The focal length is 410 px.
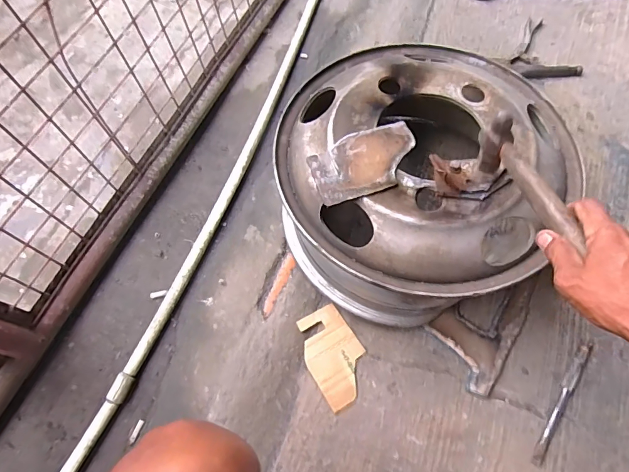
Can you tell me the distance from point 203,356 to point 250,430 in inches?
5.23

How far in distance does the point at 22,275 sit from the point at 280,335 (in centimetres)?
48.6

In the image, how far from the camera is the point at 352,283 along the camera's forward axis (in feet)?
2.06

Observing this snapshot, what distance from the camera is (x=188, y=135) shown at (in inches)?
32.61

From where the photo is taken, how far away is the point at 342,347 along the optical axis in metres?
0.65

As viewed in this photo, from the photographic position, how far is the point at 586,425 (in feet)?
1.96

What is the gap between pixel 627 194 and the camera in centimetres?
75.8

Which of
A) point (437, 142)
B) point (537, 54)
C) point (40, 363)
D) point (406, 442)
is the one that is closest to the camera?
point (406, 442)

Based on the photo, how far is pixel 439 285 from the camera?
50.6 cm

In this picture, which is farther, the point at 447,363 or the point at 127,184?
the point at 127,184

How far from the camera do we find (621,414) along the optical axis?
0.60 metres

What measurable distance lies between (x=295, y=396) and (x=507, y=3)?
3.337 ft

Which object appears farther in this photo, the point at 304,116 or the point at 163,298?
the point at 163,298

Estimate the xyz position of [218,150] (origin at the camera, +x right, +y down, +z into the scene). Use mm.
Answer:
(-202, -179, 852)

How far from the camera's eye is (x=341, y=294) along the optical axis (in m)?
0.65

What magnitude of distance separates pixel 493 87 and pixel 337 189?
293 mm

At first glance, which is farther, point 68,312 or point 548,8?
point 548,8

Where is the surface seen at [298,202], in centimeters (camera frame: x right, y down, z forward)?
(-2.2, -4.7, 56.6)

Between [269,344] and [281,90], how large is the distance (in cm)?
53.9

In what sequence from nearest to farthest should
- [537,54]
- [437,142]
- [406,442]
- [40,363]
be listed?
[406,442]
[40,363]
[437,142]
[537,54]

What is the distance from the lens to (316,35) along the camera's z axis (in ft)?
3.16

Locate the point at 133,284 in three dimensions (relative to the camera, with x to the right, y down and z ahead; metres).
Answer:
(-0.317, 0.084, 0.711)

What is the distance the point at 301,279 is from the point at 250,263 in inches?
3.56
